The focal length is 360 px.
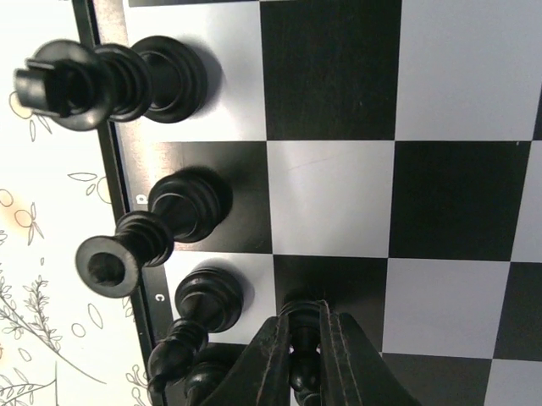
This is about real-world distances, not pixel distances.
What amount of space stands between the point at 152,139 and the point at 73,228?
0.187ft

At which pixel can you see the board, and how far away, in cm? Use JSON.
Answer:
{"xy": [461, 194], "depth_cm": 8.6}

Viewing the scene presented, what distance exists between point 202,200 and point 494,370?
0.10 m

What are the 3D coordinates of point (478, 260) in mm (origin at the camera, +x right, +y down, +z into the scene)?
(55, 15, 91)

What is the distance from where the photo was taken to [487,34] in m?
0.07

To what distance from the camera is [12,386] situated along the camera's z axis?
0.17m

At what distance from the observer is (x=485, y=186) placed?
0.09 m

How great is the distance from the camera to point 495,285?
92 millimetres

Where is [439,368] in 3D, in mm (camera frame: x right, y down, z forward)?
(50, 49, 103)

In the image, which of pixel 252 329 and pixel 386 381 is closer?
pixel 386 381

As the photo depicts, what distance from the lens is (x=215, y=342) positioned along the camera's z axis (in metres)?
0.12

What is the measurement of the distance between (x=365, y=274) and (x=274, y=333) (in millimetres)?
34

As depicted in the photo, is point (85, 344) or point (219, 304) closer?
point (219, 304)

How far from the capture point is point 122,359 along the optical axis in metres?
0.15

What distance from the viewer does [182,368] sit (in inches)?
3.23

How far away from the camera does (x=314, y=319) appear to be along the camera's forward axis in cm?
9.0

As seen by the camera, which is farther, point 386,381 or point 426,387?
point 426,387

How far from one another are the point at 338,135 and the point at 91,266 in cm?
6.0
